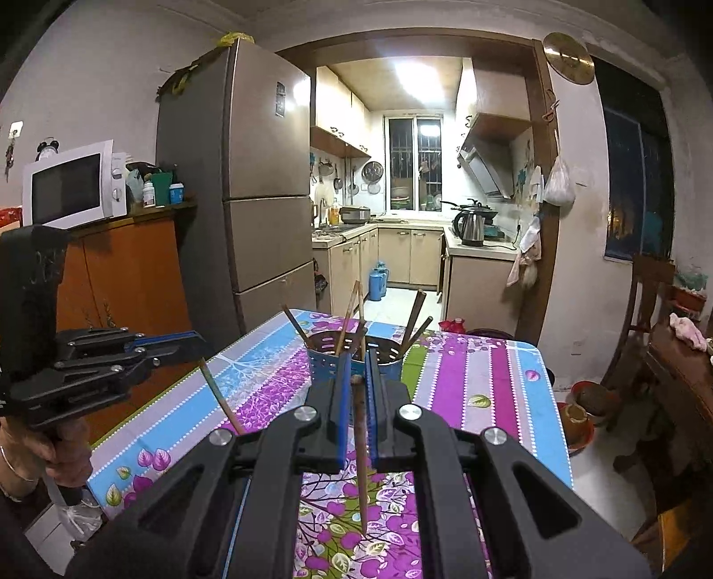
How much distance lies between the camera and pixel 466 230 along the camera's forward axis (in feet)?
5.532

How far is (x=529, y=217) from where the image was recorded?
4.956ft

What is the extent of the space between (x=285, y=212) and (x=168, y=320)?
696 millimetres

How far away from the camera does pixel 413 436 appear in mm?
69

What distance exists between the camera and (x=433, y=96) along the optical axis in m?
2.424

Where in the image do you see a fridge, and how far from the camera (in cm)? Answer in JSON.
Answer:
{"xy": [263, 187], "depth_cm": 101.0}

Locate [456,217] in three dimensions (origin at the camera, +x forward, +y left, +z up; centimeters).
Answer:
(178.7, -68.9, 54.6)

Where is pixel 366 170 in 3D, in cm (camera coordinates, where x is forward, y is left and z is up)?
(334.2, -10.7, 163.4)

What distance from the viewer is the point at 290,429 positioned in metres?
0.069

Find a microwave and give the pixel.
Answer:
(71, 185)

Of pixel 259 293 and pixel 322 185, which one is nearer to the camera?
pixel 259 293

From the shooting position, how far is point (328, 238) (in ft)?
6.468

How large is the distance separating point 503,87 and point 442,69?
93.2cm

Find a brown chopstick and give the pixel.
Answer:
(360,454)

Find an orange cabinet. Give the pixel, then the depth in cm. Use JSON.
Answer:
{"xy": [129, 285], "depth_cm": 71.4}

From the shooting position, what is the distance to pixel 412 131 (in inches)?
122.92

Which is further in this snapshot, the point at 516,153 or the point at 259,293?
the point at 516,153

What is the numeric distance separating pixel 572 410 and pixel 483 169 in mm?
2096

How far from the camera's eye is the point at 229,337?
107.6 centimetres

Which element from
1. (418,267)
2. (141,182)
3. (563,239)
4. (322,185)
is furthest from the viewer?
(418,267)

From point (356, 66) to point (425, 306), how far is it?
8.085ft
